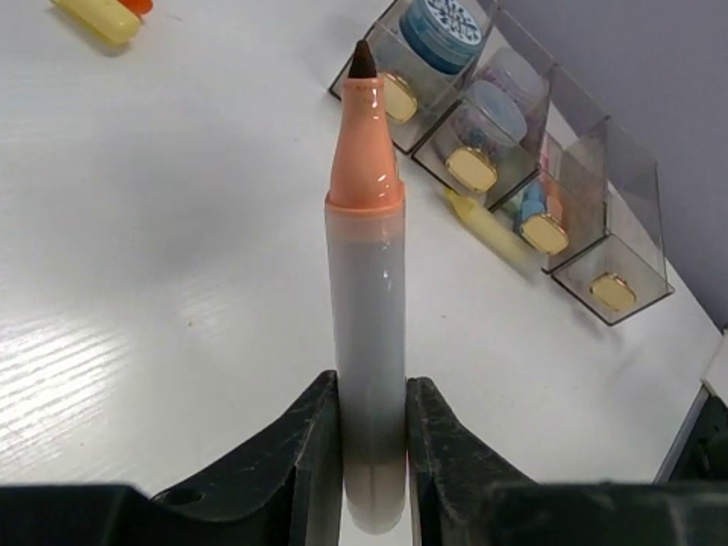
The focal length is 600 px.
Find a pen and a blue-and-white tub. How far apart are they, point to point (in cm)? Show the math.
Pen: at (369, 290), depth ~ 11.0 cm
Blue-and-white tub: at (449, 21), depth ~ 45.5 cm
Gap across the image ~ 22.9 cm
Depth gap = 45.5 - 11.0 = 34.5 cm
Total distance = sqrt(gap across the image**2 + depth gap**2) = sqrt(22.9**2 + 34.5**2) = 41.4 cm
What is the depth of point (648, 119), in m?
0.705
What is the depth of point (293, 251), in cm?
34.4
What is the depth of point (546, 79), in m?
0.579
